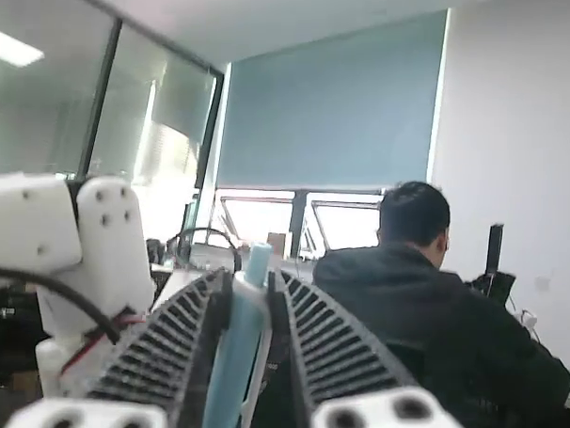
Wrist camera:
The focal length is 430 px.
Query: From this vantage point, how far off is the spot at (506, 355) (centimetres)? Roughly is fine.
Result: 84 cm
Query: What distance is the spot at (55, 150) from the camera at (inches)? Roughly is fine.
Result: 124 in
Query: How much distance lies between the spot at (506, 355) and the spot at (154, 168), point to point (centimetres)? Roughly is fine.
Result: 326 cm
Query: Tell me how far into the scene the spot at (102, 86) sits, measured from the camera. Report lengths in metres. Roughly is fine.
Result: 3.32 m
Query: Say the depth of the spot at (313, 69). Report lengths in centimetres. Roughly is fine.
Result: 329 cm
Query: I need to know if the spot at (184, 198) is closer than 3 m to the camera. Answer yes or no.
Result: No
